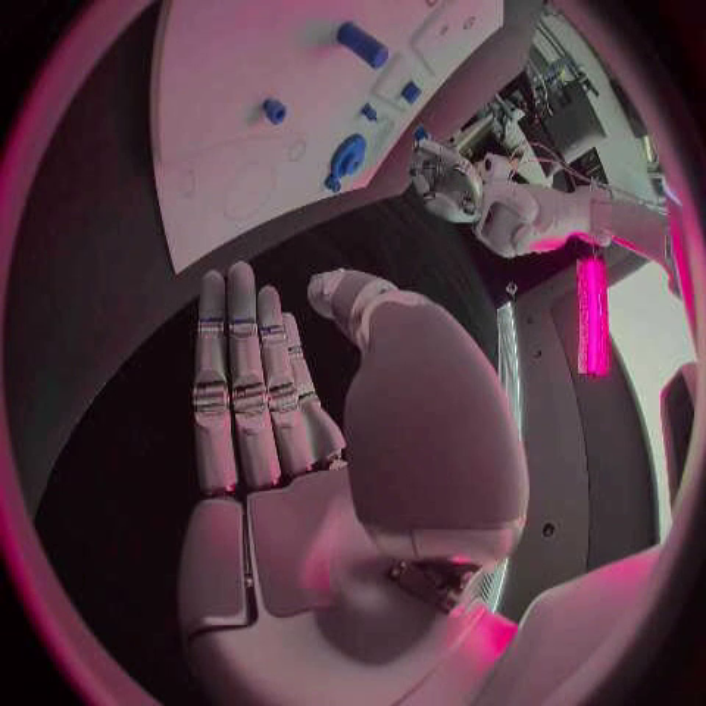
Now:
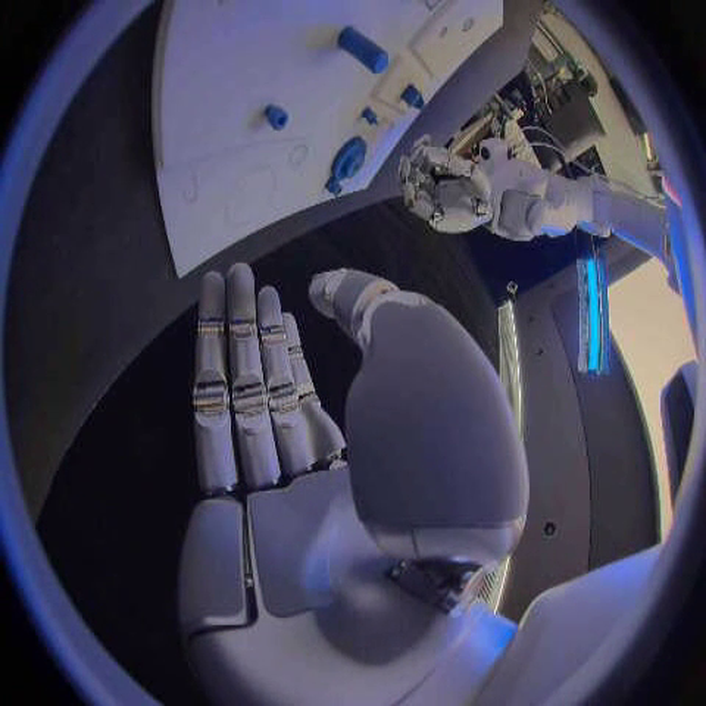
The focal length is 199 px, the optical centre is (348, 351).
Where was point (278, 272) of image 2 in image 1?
[278, 272]
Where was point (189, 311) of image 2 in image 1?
[187, 307]
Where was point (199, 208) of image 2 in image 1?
[197, 203]
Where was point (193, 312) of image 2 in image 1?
[193, 311]
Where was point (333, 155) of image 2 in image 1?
[332, 151]
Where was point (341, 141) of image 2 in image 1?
[341, 138]
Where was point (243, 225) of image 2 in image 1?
[241, 222]
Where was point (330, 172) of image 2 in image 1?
[329, 169]
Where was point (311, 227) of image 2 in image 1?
[310, 225]
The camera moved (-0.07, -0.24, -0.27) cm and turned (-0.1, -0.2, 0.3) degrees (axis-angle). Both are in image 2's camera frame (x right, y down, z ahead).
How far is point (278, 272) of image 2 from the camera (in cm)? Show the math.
In image 1: (278, 272)
Lens distortion: too large to triangulate
Estimated depth ≈ 33.3 cm
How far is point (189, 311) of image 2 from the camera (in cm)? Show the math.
In image 1: (187, 307)
Lens distortion: too large to triangulate
Estimated depth ≈ 22.0 cm
